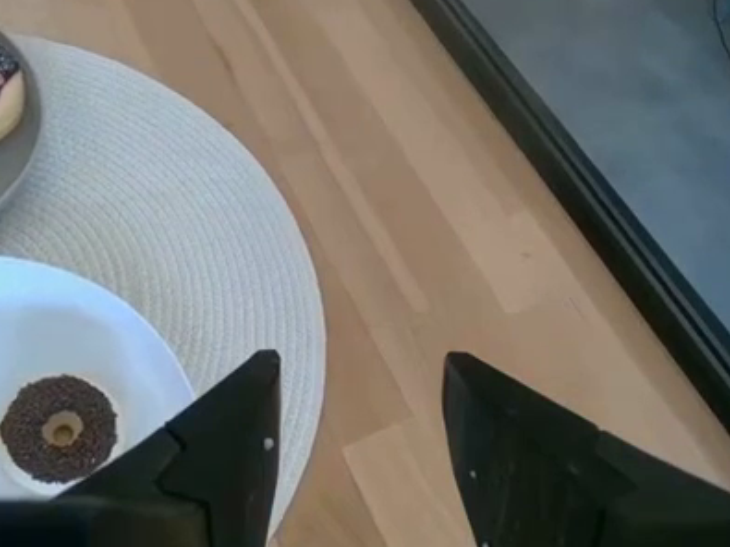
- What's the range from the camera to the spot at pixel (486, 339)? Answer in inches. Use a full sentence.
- The spot at pixel (486, 339) sits 14.4 in from the camera.
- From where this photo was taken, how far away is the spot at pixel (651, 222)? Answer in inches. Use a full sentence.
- From the lens, the spot at pixel (651, 222) is about 71.0 in away.
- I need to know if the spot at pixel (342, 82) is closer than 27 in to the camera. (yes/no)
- yes
